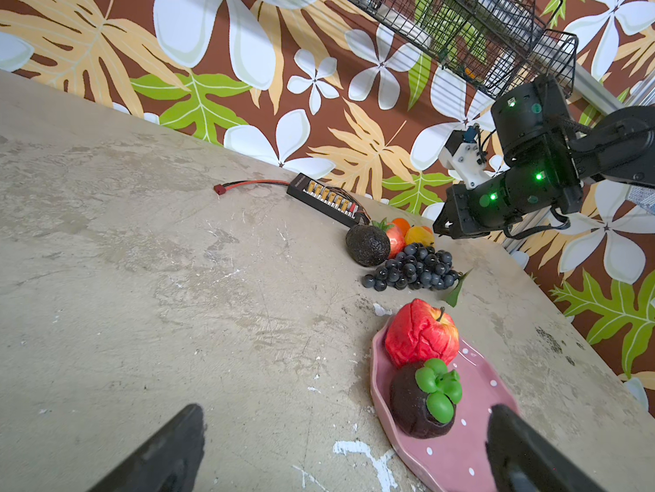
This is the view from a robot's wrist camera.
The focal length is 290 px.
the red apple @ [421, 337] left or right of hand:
Right.
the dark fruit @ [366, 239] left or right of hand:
Right.
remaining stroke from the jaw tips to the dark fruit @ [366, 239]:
32.7 centimeters.
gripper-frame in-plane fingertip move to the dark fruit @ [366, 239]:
Right by 3.1 centimeters / down by 8.2 centimeters.
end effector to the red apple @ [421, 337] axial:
16.3 centimeters.
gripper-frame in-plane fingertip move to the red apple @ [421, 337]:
Right by 7.5 centimeters / down by 10.9 centimeters.
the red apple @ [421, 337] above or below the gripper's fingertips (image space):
Above.
